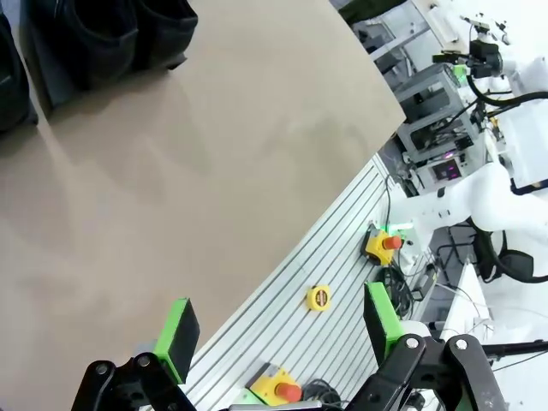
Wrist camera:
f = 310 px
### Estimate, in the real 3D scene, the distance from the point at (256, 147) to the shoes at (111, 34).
Somewhere around 31.9 cm.

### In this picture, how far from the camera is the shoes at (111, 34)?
The camera is 27.9 cm from the shoes at (111, 34).

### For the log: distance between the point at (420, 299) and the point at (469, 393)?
Roughly 100.9 cm.

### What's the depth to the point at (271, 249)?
Close to 51.7 cm.

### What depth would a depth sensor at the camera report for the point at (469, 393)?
Its depth is about 6.6 cm.

